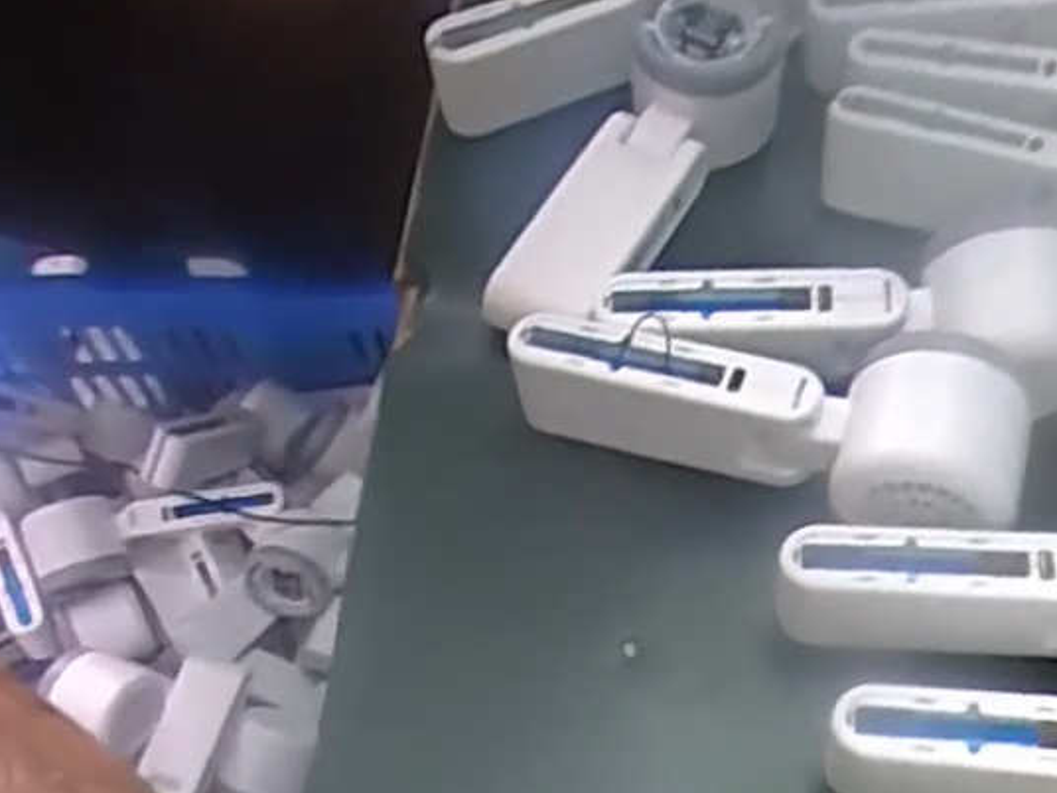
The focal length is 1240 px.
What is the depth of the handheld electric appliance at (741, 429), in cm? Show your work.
Opposite edges: (515, 390), (1030, 445)
True size ~ 16.4 cm
Size in the image = sqrt((1030 - 515)**2 + (445 - 390)**2) = 518 px
Distance from the camera = focal length * true size / size in the image = 1240 * 16.4 / 518 = 39.3 cm
